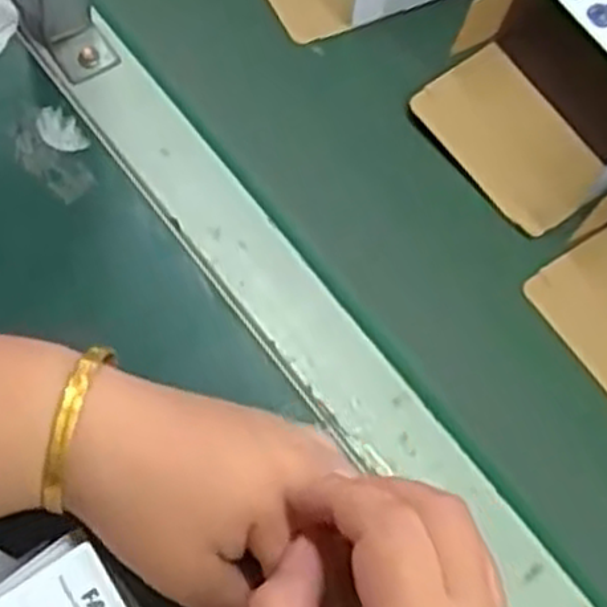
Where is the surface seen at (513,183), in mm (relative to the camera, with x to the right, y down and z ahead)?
(102, -60, 477)

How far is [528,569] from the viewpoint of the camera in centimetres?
40.4

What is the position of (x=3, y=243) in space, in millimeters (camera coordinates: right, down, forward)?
(-142, -28, 423)

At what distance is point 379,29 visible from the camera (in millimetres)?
502

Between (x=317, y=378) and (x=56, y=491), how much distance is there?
13.5 centimetres

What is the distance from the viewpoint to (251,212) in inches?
17.42

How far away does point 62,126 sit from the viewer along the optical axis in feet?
1.462

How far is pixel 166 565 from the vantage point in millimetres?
328

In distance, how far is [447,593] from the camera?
11.44 inches

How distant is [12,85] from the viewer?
451 millimetres

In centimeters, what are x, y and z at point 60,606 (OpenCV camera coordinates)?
(-8.7, 10.8, 33.0)

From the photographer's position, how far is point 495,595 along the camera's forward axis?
30.4cm

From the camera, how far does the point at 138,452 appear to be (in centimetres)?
32.7
